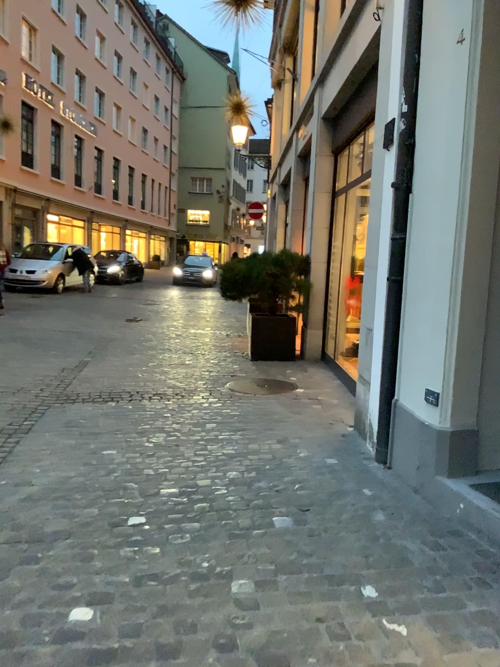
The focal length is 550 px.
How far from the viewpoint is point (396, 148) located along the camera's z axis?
139 inches

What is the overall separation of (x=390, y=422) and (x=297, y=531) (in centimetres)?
112

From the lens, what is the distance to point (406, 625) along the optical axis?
194cm

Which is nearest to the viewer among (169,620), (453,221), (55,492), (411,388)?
(169,620)

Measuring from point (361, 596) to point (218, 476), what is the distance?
133 centimetres

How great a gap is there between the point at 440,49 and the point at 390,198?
3.00 ft

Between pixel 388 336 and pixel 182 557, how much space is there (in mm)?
1987

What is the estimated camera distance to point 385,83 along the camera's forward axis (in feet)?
12.6

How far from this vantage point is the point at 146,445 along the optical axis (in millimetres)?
3809

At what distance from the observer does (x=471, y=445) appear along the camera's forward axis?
2908 millimetres

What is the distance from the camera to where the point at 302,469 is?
3443mm

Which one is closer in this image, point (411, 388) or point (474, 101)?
point (474, 101)

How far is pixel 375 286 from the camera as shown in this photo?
3.94m

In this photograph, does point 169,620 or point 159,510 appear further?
point 159,510

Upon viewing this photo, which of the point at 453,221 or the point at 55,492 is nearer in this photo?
the point at 453,221

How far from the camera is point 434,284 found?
118 inches

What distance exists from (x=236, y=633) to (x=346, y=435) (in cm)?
240

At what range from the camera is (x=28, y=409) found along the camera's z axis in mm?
4523

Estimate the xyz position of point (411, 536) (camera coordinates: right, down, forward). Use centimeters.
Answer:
(76, 98, 258)

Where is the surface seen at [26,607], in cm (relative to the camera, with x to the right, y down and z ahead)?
(-82, 103, 202)

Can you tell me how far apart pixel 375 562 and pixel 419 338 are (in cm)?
132

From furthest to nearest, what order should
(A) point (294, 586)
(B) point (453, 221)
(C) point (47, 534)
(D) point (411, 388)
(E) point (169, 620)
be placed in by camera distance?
(D) point (411, 388) → (B) point (453, 221) → (C) point (47, 534) → (A) point (294, 586) → (E) point (169, 620)

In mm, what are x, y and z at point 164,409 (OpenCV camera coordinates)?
(-727, 709, 4730)
